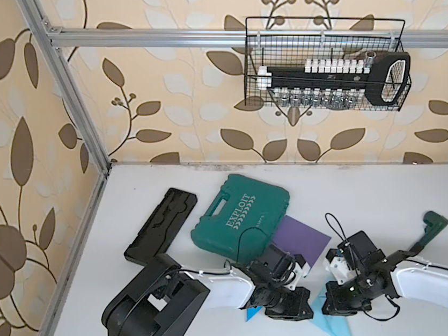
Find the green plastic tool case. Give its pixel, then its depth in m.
(242, 221), 1.036 m
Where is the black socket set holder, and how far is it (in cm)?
(380, 78), 85.6 cm
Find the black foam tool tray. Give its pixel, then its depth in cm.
(154, 240), 103.6 cm
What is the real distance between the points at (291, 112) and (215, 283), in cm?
67.1
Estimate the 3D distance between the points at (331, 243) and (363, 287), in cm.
28.5
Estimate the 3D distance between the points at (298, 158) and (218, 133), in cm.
26.5
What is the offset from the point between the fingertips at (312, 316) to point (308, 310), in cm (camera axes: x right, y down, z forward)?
-1.0, -1.8, -1.5
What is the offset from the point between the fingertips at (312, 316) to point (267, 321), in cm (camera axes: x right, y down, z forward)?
-10.4, 0.1, -3.5
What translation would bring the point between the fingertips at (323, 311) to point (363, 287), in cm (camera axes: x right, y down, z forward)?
5.9, -8.3, -13.7
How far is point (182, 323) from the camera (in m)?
0.501
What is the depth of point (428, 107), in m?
1.105
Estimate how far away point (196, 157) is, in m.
1.251
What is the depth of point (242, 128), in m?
1.170
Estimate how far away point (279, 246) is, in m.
0.785
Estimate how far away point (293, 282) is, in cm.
86.2
